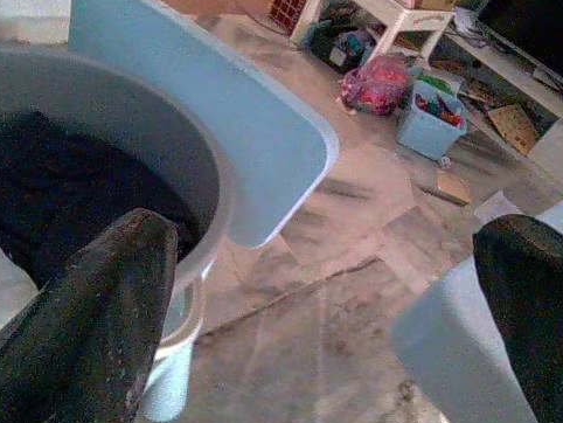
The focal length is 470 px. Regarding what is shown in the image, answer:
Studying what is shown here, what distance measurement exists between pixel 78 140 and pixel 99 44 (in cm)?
11.9

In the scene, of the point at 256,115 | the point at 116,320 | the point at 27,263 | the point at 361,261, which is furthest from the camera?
the point at 361,261

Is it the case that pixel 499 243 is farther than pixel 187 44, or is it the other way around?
pixel 187 44

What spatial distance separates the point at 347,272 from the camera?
4.064 feet

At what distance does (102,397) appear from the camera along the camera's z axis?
0.07 metres

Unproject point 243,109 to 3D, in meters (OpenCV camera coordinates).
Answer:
(-0.039, -0.106, 0.493)

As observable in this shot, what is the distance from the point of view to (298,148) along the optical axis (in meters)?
0.48

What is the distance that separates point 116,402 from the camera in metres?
0.07

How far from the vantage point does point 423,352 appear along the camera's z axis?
213 mm

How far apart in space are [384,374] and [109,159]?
31.67 inches

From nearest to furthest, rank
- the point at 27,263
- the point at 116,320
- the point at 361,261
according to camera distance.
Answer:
the point at 116,320 → the point at 27,263 → the point at 361,261

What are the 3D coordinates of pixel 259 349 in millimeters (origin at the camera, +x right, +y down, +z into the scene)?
(-45, 285, 995)

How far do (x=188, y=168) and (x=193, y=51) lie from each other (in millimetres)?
126

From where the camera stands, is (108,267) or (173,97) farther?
(173,97)

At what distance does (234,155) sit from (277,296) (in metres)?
0.64

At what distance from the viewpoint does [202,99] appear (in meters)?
0.51

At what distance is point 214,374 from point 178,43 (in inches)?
25.48

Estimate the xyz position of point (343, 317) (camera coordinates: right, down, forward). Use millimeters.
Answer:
(147, 248, 1131)

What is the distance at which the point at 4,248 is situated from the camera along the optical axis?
0.38 metres

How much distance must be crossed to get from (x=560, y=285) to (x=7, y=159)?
1.586 ft

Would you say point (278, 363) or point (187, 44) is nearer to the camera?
point (187, 44)

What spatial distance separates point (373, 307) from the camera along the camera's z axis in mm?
1185

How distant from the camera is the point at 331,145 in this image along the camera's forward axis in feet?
1.55
